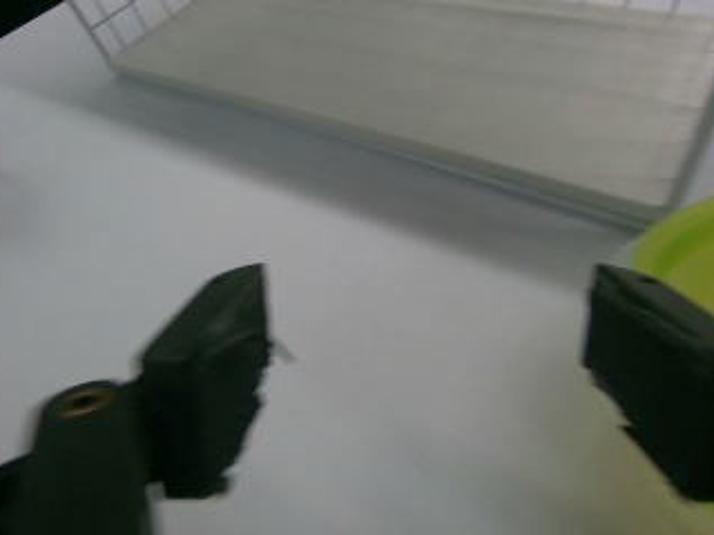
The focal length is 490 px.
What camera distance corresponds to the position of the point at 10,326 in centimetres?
25.1

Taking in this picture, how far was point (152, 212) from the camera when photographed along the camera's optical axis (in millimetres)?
279

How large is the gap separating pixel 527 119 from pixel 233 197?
0.528 ft

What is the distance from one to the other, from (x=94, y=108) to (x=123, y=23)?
0.128 metres

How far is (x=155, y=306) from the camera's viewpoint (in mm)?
237

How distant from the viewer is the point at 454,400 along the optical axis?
176mm

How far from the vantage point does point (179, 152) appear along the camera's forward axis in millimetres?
309

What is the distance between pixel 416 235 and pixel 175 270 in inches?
4.79

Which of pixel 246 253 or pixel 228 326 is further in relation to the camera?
pixel 246 253

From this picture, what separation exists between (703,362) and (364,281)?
0.527 ft

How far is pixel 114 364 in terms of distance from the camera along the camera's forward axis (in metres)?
0.223

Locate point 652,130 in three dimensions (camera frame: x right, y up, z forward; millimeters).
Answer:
(135, 63, 213)

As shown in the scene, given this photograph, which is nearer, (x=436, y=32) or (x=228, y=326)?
(x=228, y=326)

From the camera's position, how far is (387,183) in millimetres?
251

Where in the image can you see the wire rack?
(449, 101)

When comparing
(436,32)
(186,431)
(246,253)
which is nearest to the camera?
(186,431)

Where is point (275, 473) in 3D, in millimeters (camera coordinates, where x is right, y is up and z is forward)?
(-29, -74, 175)

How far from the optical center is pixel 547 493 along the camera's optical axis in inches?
5.93
